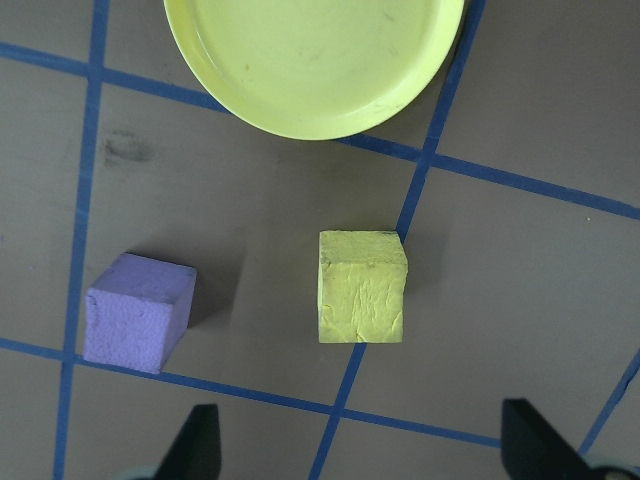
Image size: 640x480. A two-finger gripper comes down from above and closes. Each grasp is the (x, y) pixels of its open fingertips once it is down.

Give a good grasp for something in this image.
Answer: [[305, 282], [411, 284]]

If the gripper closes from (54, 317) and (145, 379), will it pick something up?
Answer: No

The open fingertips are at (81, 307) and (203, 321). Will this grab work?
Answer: Yes

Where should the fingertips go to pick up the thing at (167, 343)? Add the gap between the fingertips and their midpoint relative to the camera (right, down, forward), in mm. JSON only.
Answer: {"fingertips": [[99, 263], [176, 354]], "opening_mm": 89, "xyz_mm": [-136, 53, 340]}

